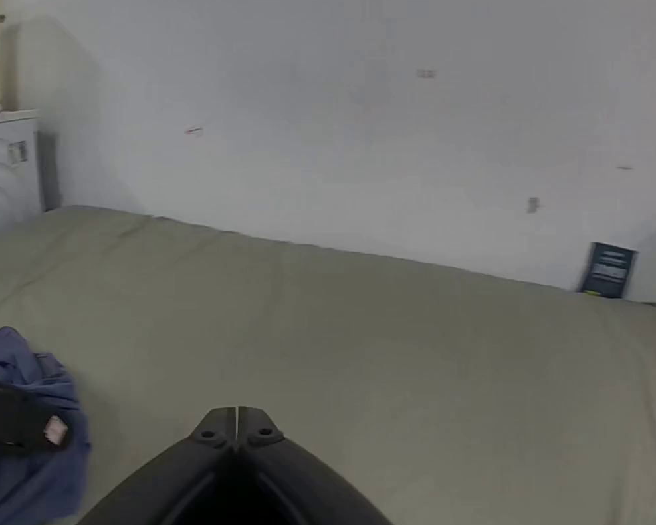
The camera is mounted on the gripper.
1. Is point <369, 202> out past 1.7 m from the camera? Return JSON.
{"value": false}
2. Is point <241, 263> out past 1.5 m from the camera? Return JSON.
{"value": false}
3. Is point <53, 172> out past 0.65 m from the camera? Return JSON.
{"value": true}
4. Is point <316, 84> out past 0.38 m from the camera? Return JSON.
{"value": true}
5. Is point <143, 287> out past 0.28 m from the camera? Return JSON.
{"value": true}
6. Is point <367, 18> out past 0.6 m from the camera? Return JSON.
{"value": true}
